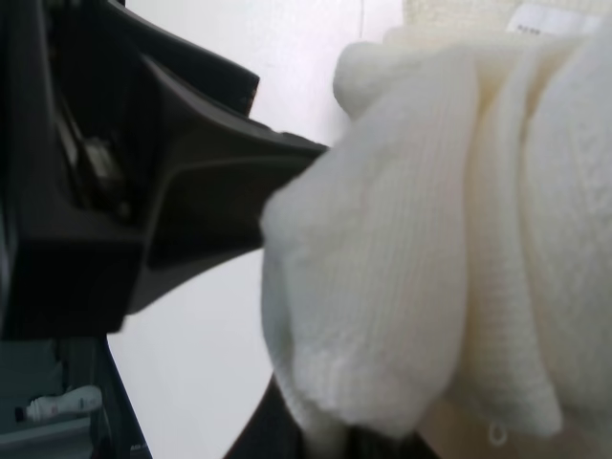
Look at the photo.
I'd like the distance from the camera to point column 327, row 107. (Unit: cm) ~19.8 cm
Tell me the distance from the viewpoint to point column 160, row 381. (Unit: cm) ~39.2 cm
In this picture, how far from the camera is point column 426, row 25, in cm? ~15.8 cm
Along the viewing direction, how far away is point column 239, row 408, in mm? ~288 mm
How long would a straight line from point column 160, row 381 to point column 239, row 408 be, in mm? ~123 mm
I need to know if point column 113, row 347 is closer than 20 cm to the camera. no
